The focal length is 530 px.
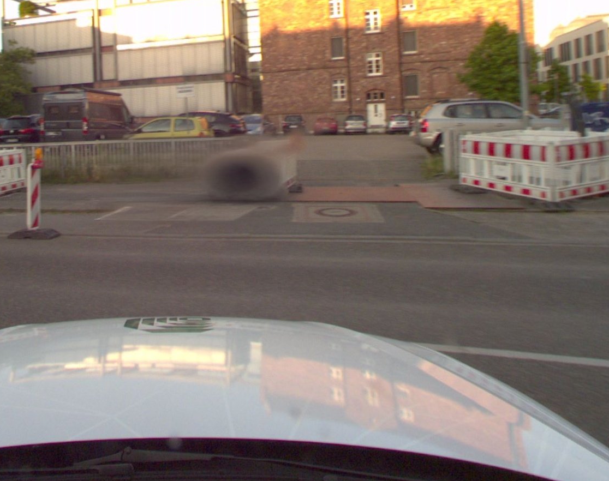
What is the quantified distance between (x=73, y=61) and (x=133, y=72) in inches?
280

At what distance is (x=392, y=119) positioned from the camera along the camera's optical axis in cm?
4069

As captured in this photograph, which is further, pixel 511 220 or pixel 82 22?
pixel 82 22

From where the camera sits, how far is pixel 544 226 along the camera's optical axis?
8.97 meters

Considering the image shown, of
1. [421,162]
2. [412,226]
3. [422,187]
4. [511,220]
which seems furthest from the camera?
[421,162]

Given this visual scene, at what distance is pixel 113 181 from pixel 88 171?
0.92 meters

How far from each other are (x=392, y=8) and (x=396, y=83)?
6358 mm

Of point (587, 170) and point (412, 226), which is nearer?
point (412, 226)

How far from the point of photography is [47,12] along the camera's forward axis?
5846cm

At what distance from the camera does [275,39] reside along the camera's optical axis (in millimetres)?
48061

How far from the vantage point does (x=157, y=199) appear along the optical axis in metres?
9.92

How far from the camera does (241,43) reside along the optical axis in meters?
52.8

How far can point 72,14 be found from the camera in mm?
48639

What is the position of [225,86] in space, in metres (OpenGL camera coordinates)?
(-7.38, 14.10, -49.06)

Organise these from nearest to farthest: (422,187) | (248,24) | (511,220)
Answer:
(511,220) < (422,187) < (248,24)

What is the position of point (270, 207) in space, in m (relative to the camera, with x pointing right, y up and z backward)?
(-0.65, 0.58, -10.07)

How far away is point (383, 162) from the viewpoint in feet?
53.4

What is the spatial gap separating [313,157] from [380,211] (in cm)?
852

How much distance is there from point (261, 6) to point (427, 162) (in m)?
38.4

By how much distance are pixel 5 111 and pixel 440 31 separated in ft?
131

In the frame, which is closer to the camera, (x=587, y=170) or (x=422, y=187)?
(x=587, y=170)

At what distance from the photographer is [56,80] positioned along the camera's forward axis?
1970 inches

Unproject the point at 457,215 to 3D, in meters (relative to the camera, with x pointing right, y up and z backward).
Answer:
(2.35, 0.48, -9.69)
